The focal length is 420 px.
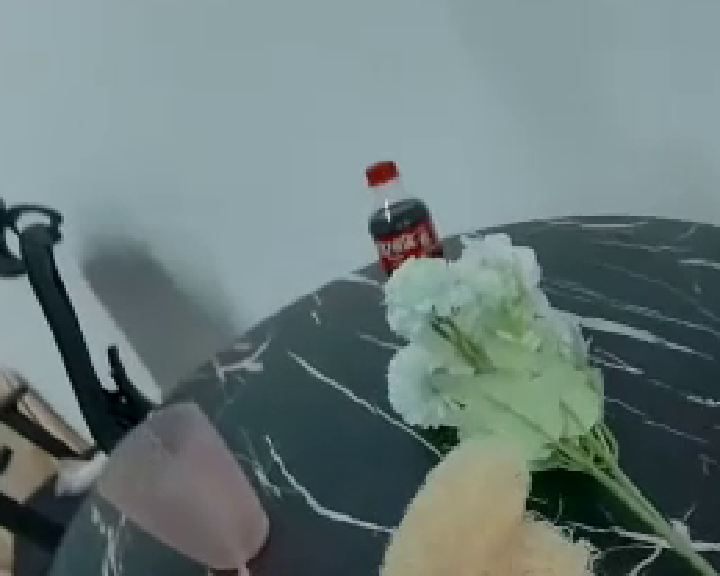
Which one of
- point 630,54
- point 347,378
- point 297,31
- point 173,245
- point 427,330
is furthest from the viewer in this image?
point 173,245

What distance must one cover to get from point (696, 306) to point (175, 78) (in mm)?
949

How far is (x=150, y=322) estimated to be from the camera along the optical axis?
45.49 inches

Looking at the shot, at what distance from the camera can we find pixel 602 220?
0.508 m

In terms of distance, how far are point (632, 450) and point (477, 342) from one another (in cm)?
11.3

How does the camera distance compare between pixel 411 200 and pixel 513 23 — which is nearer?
pixel 411 200

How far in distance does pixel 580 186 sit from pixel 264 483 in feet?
2.315

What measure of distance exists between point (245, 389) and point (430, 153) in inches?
21.09

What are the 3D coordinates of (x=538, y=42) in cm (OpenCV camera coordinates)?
(27.3, -41.1, 63.3)

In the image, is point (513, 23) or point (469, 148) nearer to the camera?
point (513, 23)

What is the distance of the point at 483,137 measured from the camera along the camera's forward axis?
2.384 feet

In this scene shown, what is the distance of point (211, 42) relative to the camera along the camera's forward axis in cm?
78.2

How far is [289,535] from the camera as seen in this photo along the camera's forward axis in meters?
0.242

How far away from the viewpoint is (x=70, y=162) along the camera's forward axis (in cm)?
98.8

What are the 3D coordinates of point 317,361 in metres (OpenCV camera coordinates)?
(-0.047, 0.077, 0.446)

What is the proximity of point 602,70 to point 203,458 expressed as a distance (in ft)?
2.529

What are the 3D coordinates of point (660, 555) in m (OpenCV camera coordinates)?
(0.142, 0.118, 0.138)

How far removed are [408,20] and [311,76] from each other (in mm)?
194

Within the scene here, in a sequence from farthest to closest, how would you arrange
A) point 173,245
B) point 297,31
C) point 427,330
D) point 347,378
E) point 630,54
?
1. point 173,245
2. point 297,31
3. point 630,54
4. point 347,378
5. point 427,330

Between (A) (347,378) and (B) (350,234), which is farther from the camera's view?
(B) (350,234)

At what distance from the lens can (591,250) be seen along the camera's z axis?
0.441m

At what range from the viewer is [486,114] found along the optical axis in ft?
2.330

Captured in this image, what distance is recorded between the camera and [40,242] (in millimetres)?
720
